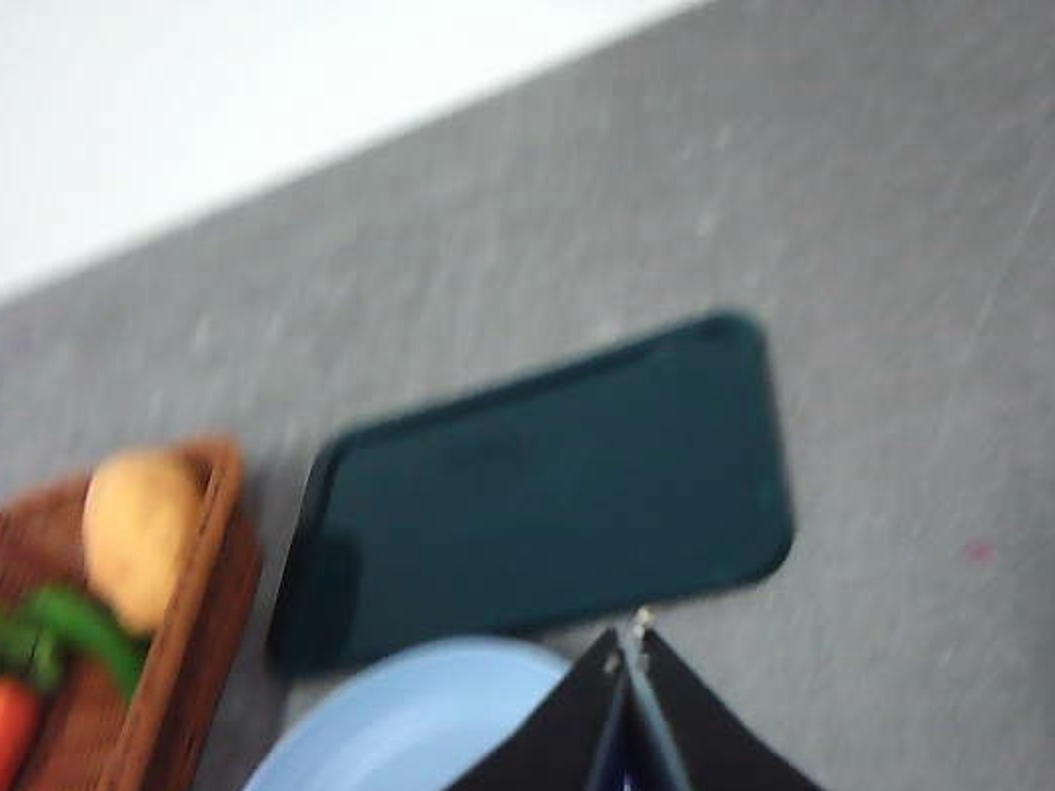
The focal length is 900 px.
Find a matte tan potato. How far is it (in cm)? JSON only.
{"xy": [143, 505], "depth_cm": 43.6}
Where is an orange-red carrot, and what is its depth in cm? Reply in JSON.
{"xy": [5, 705], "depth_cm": 46.0}
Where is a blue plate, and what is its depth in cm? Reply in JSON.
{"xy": [405, 725], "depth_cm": 38.1}
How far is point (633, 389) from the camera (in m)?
0.446
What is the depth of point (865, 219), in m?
0.459
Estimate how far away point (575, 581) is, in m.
0.391
